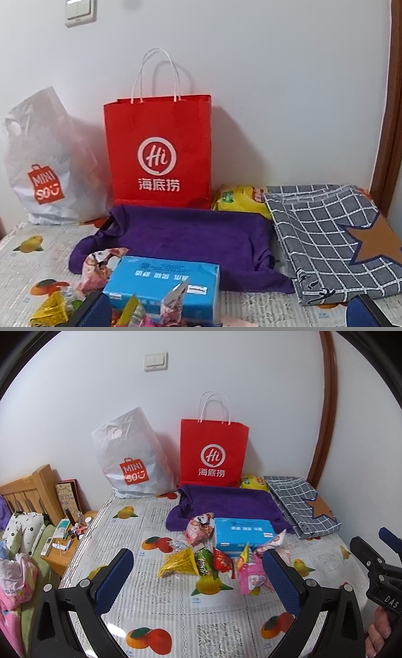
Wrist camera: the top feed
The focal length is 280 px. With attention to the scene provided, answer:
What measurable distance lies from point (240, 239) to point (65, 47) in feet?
2.098

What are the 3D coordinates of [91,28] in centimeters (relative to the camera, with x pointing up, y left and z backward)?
(34.7, 27.8, -60.0)

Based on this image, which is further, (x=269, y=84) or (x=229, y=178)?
(x=229, y=178)

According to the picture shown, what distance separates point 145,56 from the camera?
62.1 cm

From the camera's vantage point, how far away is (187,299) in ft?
1.038

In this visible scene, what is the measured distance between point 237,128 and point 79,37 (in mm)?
471

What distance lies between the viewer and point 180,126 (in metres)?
0.555

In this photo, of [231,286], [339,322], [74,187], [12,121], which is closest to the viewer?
[339,322]

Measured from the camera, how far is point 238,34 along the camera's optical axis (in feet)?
1.945

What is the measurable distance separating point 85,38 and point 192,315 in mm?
658

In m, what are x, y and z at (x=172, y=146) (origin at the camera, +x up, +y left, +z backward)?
(0.037, 0.057, -0.571)

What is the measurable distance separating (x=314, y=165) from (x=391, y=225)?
280mm

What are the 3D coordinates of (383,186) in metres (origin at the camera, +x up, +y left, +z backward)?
(-0.043, -0.495, -0.637)

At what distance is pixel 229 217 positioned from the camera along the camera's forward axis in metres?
0.585

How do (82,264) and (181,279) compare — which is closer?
(181,279)

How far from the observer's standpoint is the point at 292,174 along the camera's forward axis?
0.692 meters

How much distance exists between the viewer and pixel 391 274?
365 mm

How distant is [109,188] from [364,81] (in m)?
0.696

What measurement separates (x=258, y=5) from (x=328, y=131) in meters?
0.358

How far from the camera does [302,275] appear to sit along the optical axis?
370mm

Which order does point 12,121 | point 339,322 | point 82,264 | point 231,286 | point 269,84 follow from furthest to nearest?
point 269,84 → point 12,121 → point 82,264 → point 231,286 → point 339,322

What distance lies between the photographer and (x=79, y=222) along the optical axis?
24.18 inches
